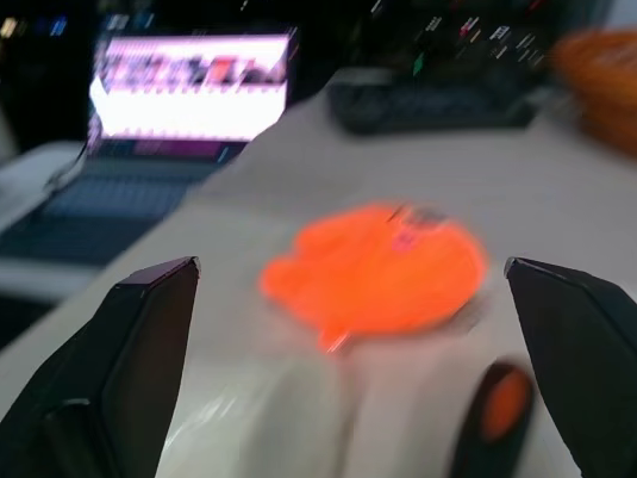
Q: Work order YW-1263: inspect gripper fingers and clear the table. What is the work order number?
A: YW-1263
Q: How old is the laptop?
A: Can't tell from the photo
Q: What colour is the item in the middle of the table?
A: Bright orange
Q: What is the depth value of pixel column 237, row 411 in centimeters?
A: 19.5
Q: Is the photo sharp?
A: No, it's blurry
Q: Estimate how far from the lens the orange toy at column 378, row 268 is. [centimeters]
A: 24.3
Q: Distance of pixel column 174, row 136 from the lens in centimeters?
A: 72.7
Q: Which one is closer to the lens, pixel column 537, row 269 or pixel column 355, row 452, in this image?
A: pixel column 537, row 269
